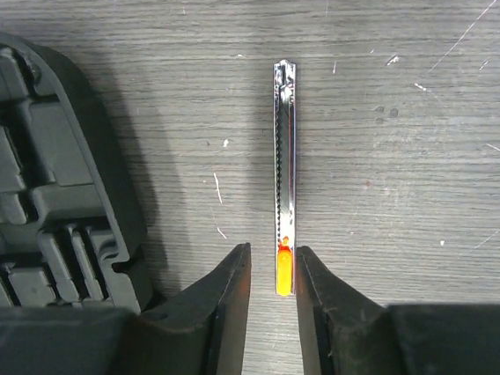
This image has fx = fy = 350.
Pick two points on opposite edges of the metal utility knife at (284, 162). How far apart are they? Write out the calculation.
True size ≈ 12.1 cm
Opposite edges: (284, 60), (284, 295)
Apparent size = 295 − 60 = 235 px
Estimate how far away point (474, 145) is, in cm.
16.2
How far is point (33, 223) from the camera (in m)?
0.192
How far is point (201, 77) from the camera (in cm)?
16.3
